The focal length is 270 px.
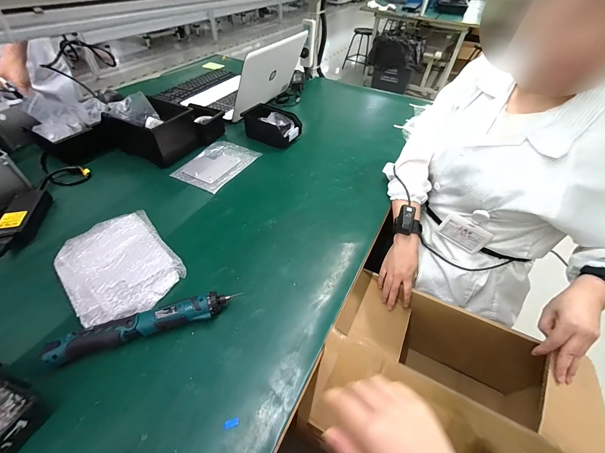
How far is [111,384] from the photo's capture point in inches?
15.32

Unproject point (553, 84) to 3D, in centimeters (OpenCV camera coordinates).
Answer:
(41.7, -23.6, 44.1)

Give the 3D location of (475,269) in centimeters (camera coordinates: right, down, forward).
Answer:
(41.4, 10.3, 63.6)

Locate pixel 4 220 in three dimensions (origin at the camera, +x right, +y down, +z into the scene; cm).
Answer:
(-59.8, -1.1, 53.1)

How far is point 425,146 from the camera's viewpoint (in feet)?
2.174

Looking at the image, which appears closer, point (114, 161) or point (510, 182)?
point (510, 182)

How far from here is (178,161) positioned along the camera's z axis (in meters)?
0.772

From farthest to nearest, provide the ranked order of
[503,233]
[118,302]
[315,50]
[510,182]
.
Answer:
[315,50]
[503,233]
[510,182]
[118,302]

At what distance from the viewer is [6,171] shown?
0.587 metres

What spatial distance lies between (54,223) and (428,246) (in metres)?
0.892

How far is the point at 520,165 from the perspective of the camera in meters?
0.506

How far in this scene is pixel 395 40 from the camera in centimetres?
231.1

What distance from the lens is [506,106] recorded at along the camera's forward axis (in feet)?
1.761

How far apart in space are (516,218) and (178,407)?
2.398ft

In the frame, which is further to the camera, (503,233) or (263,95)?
(263,95)

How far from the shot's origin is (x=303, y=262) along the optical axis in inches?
21.46

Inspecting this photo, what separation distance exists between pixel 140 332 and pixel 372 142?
81.5 cm

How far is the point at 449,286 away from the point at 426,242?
0.404 ft

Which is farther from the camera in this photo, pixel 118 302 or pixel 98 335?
pixel 118 302

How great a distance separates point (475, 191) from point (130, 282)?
70.0cm

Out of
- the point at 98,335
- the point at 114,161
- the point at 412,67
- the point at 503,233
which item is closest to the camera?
the point at 98,335

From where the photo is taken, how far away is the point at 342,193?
0.696 m

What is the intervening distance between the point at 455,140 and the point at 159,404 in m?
0.744
